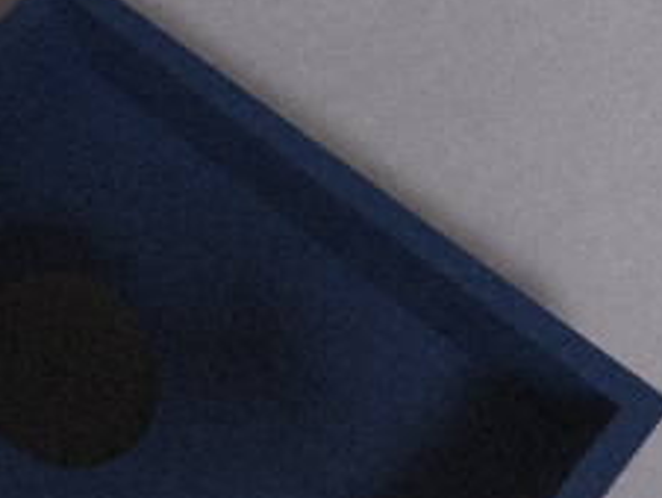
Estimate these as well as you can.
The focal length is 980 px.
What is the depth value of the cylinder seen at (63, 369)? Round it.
21 centimetres.

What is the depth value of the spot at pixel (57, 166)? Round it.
26 centimetres.

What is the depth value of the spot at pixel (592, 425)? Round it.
22 centimetres.

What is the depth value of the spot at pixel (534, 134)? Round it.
27 centimetres.

